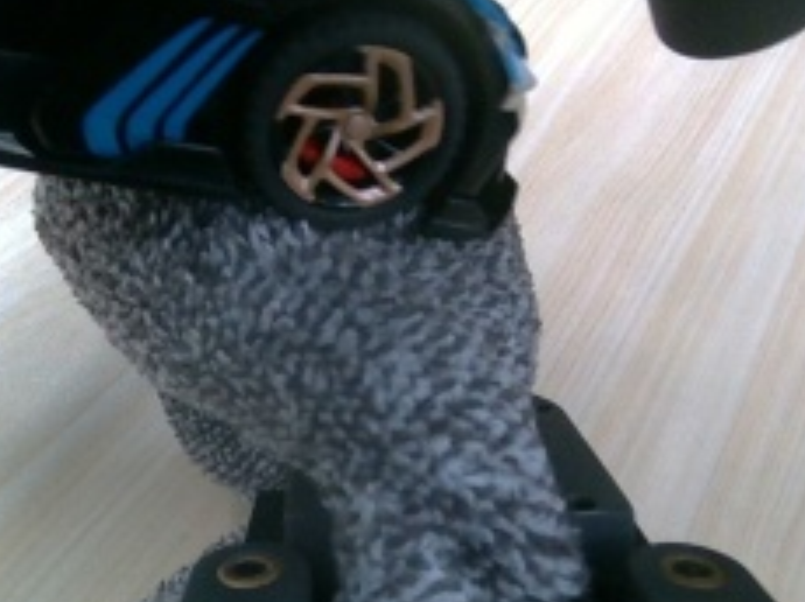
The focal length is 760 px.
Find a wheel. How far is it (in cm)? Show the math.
Pixel: (355, 106)
Endpoints: (246, 120), (463, 120)
Size in pixels = 463 - 246 = 217 px
True size ≈ 2.1 cm
Distance from the camera = focal length · true size / size in pixels = 760 · 2.1 / 217 = 7.4 cm
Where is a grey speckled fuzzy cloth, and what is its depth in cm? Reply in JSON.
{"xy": [330, 348], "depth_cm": 7.9}
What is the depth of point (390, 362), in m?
0.078
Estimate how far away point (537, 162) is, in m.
0.228
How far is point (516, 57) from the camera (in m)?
0.074
